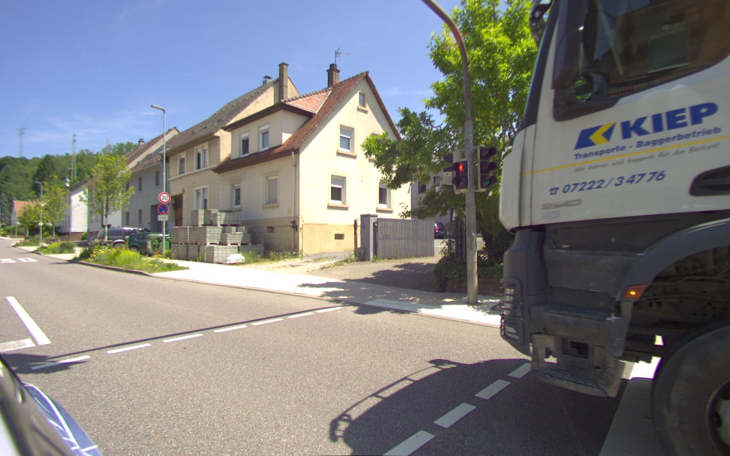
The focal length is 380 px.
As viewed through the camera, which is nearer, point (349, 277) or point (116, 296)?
point (116, 296)

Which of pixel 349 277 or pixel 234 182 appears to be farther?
pixel 234 182

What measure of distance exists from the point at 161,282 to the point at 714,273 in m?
12.9

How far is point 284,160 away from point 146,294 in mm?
10641

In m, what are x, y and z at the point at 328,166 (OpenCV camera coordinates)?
(-1.56, -2.97, 19.20)

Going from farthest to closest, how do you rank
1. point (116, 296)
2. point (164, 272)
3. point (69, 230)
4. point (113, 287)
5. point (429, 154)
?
1. point (69, 230)
2. point (164, 272)
3. point (113, 287)
4. point (116, 296)
5. point (429, 154)

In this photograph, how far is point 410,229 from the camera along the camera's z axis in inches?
641

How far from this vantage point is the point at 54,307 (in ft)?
25.4

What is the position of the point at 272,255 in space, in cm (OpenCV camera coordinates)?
(-404, 129, 1758)

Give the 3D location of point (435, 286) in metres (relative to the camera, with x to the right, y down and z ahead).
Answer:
(1.95, 1.50, 9.76)

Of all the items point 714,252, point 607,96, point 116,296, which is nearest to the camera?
point 714,252

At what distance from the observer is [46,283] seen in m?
11.7

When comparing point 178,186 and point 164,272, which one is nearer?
point 164,272

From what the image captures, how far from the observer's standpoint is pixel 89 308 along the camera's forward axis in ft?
25.0

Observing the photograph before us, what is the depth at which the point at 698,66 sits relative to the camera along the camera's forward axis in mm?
2023

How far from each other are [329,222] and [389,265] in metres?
6.23

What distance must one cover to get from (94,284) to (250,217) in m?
9.97

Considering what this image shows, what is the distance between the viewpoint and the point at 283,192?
18913 mm

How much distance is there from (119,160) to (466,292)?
1851 cm

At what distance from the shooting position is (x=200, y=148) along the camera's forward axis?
1001 inches

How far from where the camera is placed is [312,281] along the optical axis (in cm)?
1132

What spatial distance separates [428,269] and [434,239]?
5629 millimetres

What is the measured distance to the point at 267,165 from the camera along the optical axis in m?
19.9
